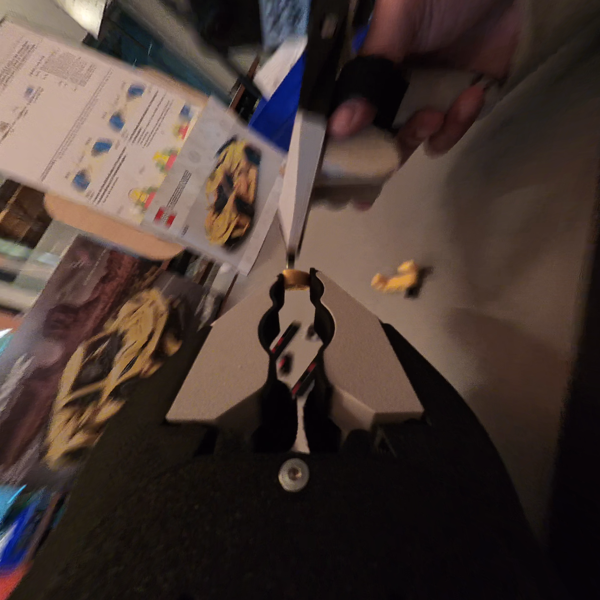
In the depth comparison of the spot at pixel (500, 417) and the spot at pixel (429, 126), the closer one is the spot at pixel (500, 417).
The depth at the spot at pixel (362, 344) is 0.09 metres.
The depth at the spot at pixel (211, 293) is 0.53 metres.
